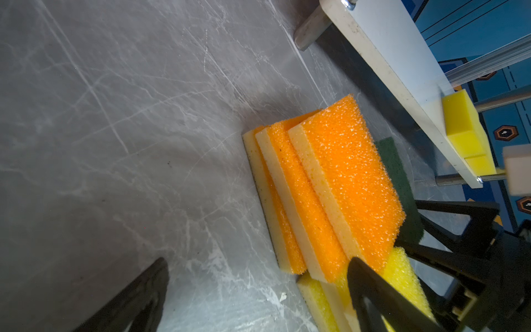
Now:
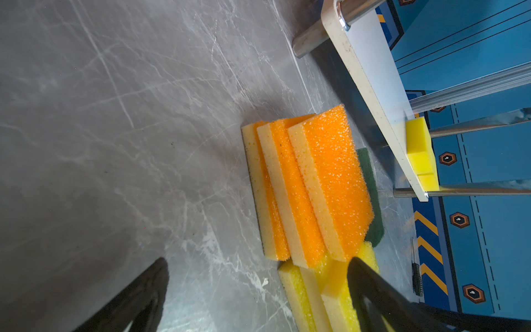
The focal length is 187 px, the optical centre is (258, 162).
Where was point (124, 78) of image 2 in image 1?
[115, 106]
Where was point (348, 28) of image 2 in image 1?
[352, 7]
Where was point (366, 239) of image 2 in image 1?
[396, 244]
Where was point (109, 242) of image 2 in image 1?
[111, 270]
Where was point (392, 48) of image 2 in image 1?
[416, 19]
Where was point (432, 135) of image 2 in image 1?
[480, 109]
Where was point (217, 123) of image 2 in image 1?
[215, 134]
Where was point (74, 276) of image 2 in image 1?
[79, 305]
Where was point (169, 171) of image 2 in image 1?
[167, 191]
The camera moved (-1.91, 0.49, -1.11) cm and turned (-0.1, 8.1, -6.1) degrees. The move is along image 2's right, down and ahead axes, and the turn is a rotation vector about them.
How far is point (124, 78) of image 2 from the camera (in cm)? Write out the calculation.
Same point in image 1: (115, 106)
Lens distortion: small
Without the rotation = (115, 106) rotated by (0.1, -8.1, 6.1) degrees = (76, 80)
Parallax in x = 76 − 124 = -48 px
Pixels from centre = 76 − 258 = -182 px
Depth = (focal length × move right − pixels from centre × move ahead) / parallax = (187 × (-1.91) − (-182) × (-1.11)) / (-48) = (-357.17 − 202.02) / (-48) = -559.19 / (-48) = 11.6 cm
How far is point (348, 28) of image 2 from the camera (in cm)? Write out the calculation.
Same point in image 1: (352, 7)
Lens distortion: small, but non-square pixels can throw off triangulation
Depth ≈ 21.2 cm
